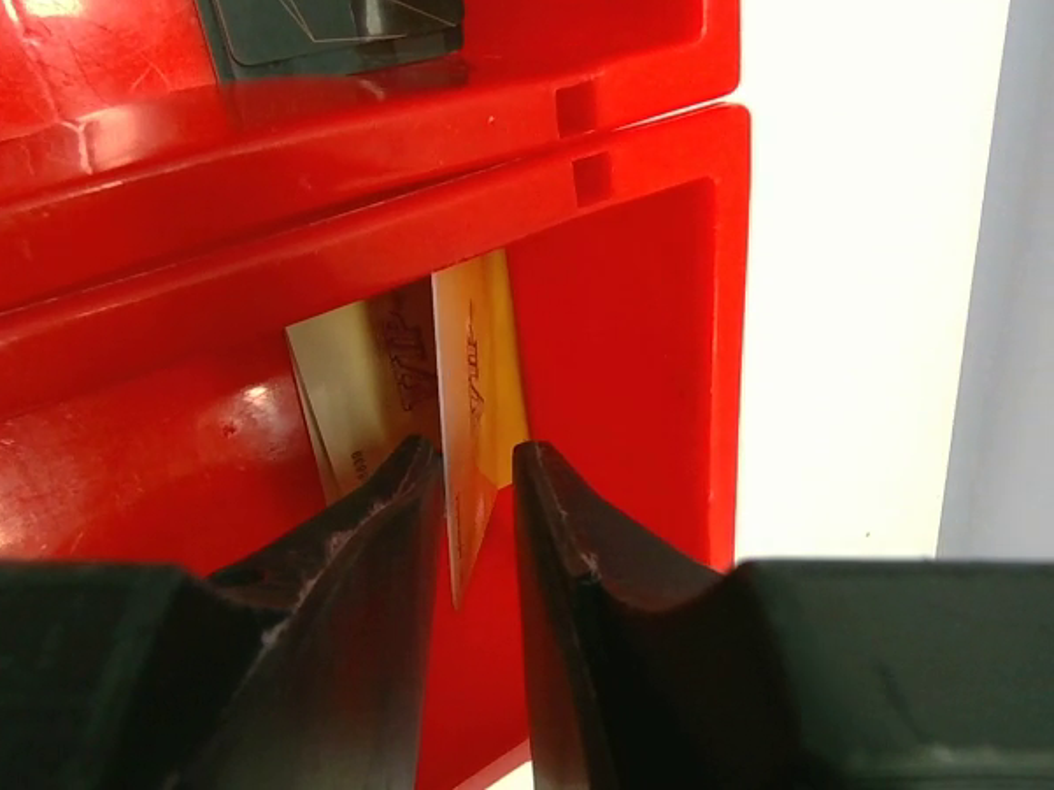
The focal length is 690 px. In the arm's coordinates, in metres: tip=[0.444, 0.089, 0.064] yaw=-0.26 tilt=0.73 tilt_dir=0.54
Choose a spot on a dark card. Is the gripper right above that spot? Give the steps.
Dark card: pixel (327, 0)
Where the gripper would land: (406, 393)
Offset right in the image ≈ -0.013 m
Offset up in the image ≈ 0.090 m
Image right, in the arm's axes = (cos(yaw), sin(yaw)) = (cos(-0.26), sin(-0.26)) = (0.966, -0.257)
Image up, in the arm's axes = (-sin(yaw), cos(yaw)) = (0.257, 0.966)
Move = offset right × image right + offset up × image up = -0.013 × (0.966, -0.257) + 0.090 × (0.257, 0.966) = (0.011, 0.090) m
Target = tip + move = (0.444, 0.089) + (0.011, 0.090) = (0.455, 0.179) m
Distance to move = √(0.011² + 0.090²) = 0.091 m
Lined up (within 0.02 m)? 0.091 ≥ 0.02, so no
